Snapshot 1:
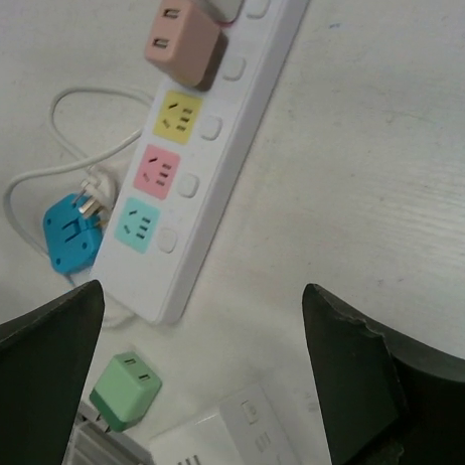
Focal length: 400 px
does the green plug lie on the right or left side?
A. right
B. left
B
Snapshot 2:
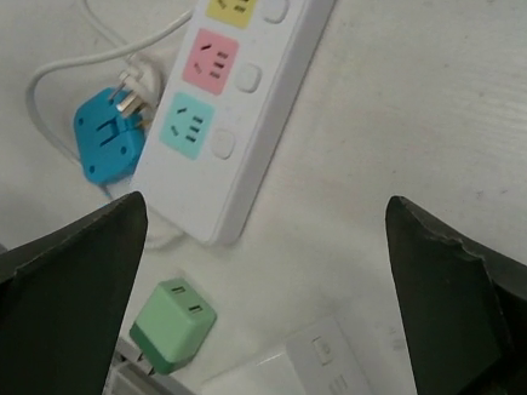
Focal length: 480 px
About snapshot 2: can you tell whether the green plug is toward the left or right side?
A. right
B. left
B
